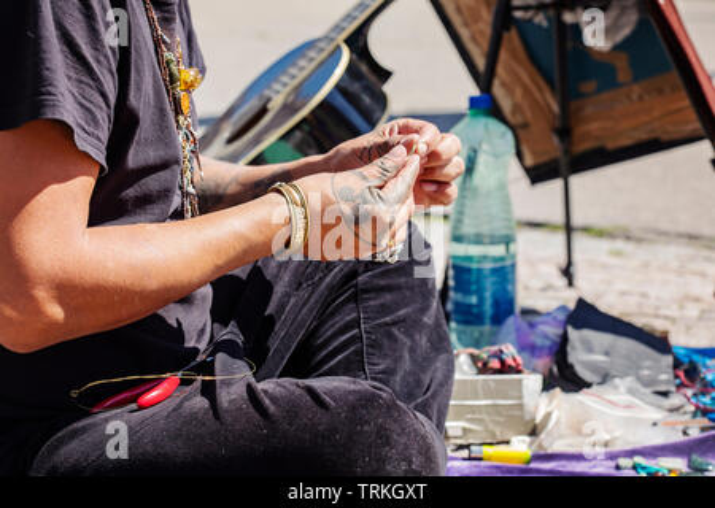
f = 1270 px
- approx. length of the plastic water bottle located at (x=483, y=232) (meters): 0.35
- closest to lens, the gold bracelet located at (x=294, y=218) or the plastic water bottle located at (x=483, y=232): gold bracelet
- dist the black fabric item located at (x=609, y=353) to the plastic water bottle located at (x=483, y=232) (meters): 0.25
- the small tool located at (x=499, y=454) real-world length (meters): 0.07
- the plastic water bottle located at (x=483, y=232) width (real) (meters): 0.09
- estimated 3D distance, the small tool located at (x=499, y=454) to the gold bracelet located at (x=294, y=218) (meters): 0.48
